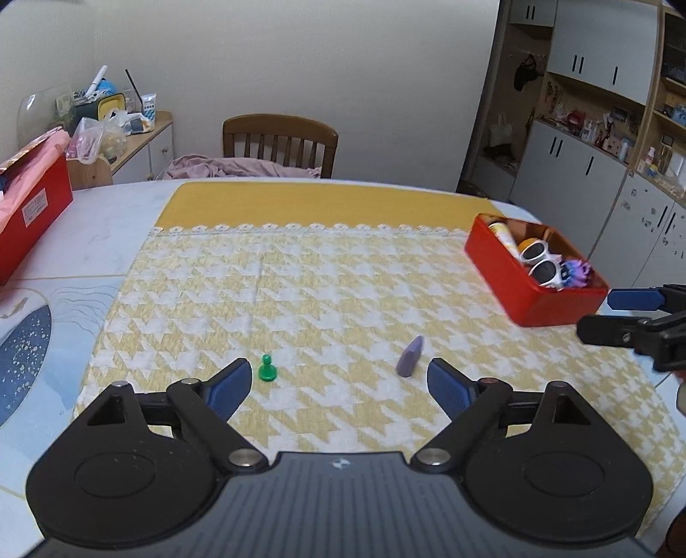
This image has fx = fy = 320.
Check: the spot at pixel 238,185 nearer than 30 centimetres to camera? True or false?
False.

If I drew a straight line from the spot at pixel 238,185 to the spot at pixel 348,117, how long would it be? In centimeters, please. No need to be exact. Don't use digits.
Eighty-one centimetres.

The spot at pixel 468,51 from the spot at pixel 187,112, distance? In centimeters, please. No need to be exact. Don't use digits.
One hundred nineteen centimetres.

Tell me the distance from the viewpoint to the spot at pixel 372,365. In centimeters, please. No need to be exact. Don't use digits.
Twenty-nine centimetres.

